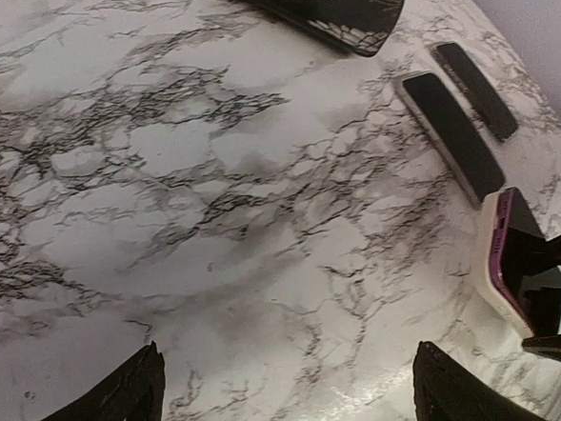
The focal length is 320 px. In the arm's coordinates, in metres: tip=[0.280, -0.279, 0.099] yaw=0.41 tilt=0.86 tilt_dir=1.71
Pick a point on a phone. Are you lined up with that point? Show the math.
Phone: at (453, 59)
Going straight down, the gripper lands at: (242, 347)
Error right in the picture ≈ 0.251 m
Error up in the picture ≈ 0.309 m
Picture right, in the arm's axes = (cos(yaw), sin(yaw)) = (cos(0.41), sin(0.41)) = (0.917, 0.399)
Picture up, in the arm's axes = (-sin(yaw), cos(yaw)) = (-0.399, 0.917)
Move = error right · picture right + error up · picture up = 0.251 · (0.917, 0.399) + 0.309 · (-0.399, 0.917) = (0.107, 0.384) m
Goal = tip + move = (0.280, -0.279) + (0.107, 0.384) = (0.387, 0.105) m
Distance to move = √(0.107² + 0.384²) = 0.399 m
Lined up (within 0.02 m)? 0.399 ≥ 0.02, so no
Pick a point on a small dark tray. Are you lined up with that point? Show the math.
Small dark tray: at (351, 13)
Going straight down, the gripper lands at: (242, 347)
Error right in the picture ≈ 0.104 m
Error up in the picture ≈ 0.325 m
Picture right, in the arm's axes = (cos(yaw), sin(yaw)) = (cos(0.41), sin(0.41)) = (0.917, 0.399)
Picture up, in the arm's axes = (-sin(yaw), cos(yaw)) = (-0.399, 0.917)
Move = error right · picture right + error up · picture up = 0.104 · (0.917, 0.399) + 0.325 · (-0.399, 0.917) = (-0.034, 0.340) m
Goal = tip + move = (0.280, -0.279) + (-0.034, 0.340) = (0.246, 0.061) m
Distance to move = √((-0.034)² + 0.340²) = 0.342 m
Lined up (within 0.02 m)? 0.342 ≥ 0.02, so no
